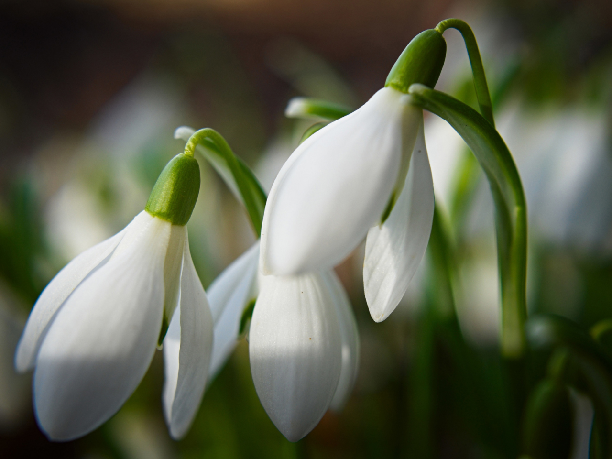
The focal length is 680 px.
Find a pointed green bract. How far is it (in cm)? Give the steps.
Position in the image: (502, 202)
Edge pixels: (453, 97), (522, 352)
Span in pixels = √((522 - 453)² + (352 - 97)²) = 264 px
Real span ≈ 2.6 cm
Depth = focal length × real span / span in pixels = 680 × 2.6 / 264 = 6.7 cm
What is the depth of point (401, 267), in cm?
6.4
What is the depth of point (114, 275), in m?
0.061
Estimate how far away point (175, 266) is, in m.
0.065
